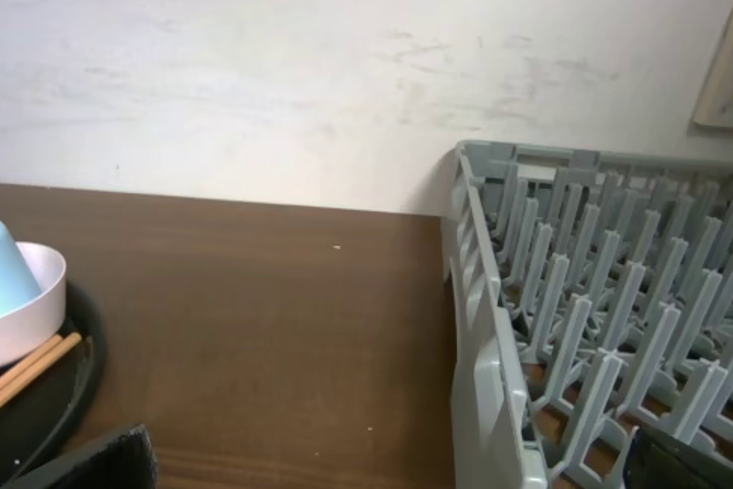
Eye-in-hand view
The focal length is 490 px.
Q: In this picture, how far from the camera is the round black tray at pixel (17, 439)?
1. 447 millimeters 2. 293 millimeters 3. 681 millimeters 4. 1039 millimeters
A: 2. 293 millimeters
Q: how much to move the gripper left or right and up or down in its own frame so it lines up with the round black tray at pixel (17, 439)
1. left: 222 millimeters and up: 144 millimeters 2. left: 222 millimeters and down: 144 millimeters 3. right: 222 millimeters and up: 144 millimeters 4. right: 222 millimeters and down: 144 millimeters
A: 2. left: 222 millimeters and down: 144 millimeters
